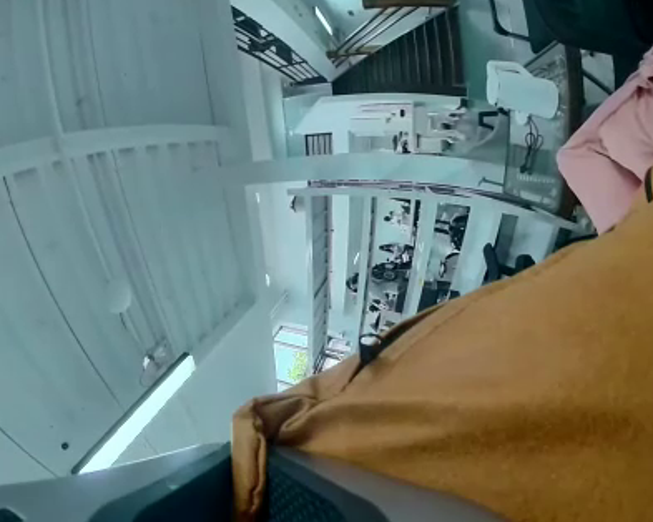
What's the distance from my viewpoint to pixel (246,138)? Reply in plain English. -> Pixel (246,138) sits about 2.49 m away.
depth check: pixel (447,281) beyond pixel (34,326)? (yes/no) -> yes
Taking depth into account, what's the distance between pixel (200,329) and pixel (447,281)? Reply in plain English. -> Best guess: 2.60 m.
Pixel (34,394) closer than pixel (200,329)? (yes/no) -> yes
